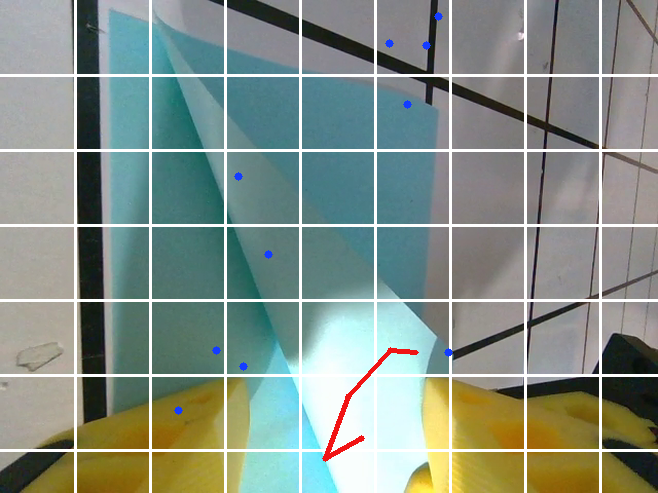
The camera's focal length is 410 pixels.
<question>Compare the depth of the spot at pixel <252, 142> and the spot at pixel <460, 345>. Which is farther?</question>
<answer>The farther one is the spot at pixel <460, 345>.</answer>
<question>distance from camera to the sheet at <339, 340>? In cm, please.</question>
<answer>Its depth is about 9.3 centimetres.</answer>
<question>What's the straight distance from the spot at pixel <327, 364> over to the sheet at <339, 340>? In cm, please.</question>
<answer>About 0.7 centimetres.</answer>
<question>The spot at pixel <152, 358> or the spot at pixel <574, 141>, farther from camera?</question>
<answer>It would be the spot at pixel <574, 141>.</answer>
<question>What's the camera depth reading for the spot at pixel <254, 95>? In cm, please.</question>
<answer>About 9.1 centimetres.</answer>
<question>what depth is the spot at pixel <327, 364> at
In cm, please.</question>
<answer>Close to 9.6 centimetres.</answer>
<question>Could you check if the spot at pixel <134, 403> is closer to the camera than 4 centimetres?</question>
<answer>no</answer>
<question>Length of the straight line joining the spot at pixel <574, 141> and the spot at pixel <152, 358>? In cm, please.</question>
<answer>Around 24.2 centimetres.</answer>
